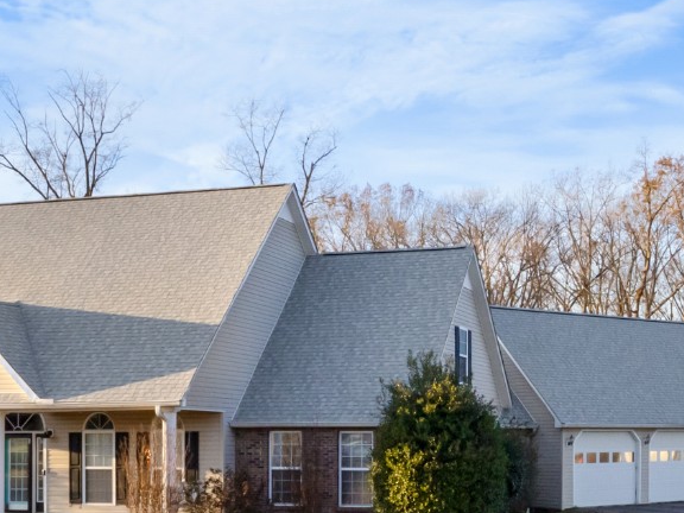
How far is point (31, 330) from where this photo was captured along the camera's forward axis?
27601 mm

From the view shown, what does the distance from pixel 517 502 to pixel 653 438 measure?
6.72 meters

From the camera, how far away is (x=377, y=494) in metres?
23.3

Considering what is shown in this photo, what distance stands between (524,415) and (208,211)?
30.8 ft

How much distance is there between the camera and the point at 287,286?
29546 mm

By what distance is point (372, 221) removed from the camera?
54151 millimetres

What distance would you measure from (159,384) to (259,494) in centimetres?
296

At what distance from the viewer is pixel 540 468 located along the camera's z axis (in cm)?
3192

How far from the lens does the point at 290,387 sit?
2659 centimetres

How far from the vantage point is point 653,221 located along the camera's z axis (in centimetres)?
5250

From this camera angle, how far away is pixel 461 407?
75.1ft

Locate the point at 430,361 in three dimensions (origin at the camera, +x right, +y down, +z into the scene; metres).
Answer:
(1.67, 1.98, 23.61)

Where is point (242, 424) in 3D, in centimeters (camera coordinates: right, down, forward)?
(-200, 346, 2600)

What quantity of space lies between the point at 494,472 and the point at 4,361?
9910mm

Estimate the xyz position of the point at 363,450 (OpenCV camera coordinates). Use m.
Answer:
(0.46, 3.96, 25.61)

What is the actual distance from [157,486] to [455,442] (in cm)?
569

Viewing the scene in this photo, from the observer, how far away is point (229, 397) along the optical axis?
85.6ft

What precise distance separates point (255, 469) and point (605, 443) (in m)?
11.5
